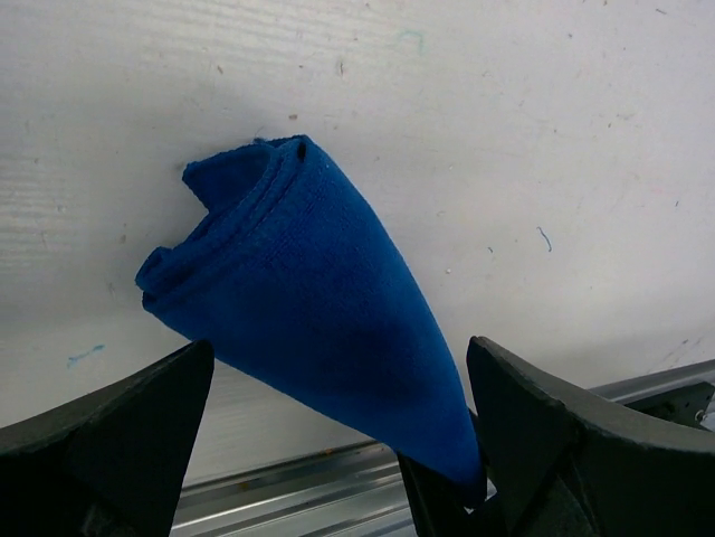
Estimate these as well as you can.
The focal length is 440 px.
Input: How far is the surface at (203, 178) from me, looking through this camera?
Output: 17.0 cm
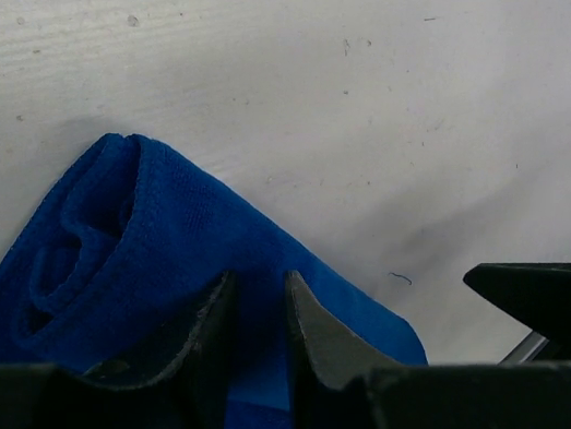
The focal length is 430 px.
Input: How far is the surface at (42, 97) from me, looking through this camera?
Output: 12.9 cm
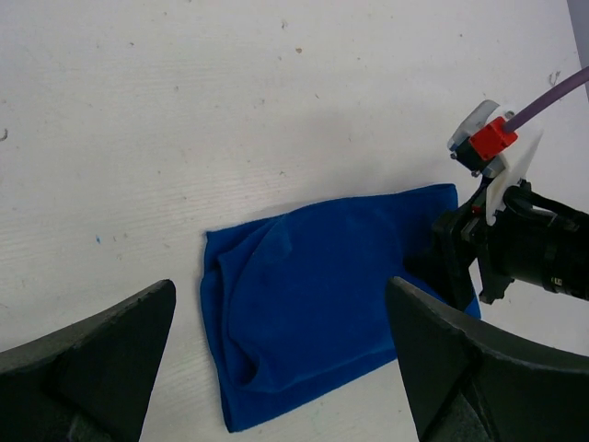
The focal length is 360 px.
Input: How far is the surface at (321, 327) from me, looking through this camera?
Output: 31.8 cm
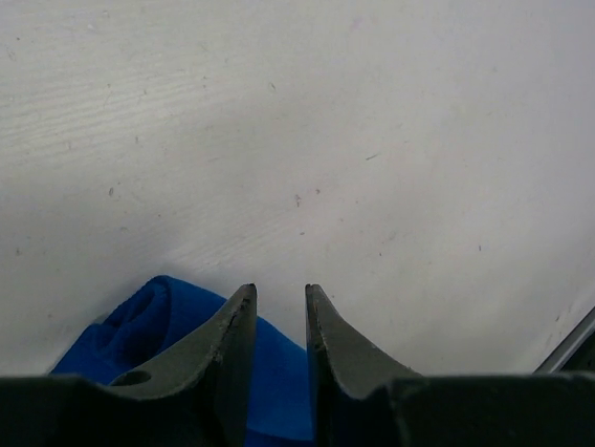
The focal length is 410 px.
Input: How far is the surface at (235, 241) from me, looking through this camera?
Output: 22.4 cm
